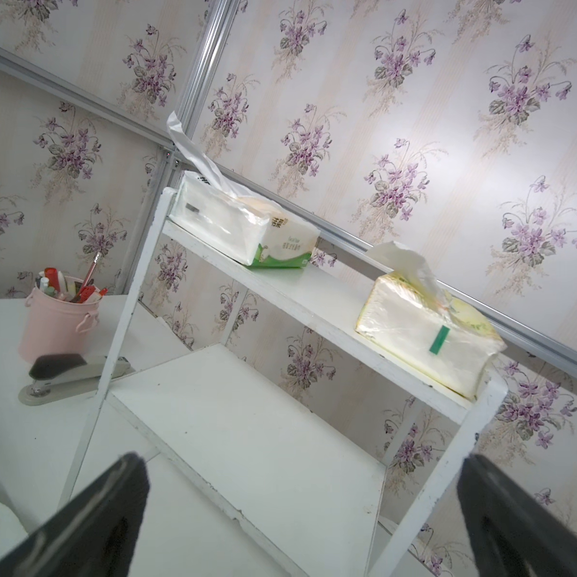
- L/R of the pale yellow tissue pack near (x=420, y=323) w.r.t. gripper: right
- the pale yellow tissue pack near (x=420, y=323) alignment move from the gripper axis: right: 8.5 cm, down: 3.5 cm
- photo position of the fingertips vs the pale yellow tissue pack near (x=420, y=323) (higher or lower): lower
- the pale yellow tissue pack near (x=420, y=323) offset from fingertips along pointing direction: 13.1 cm
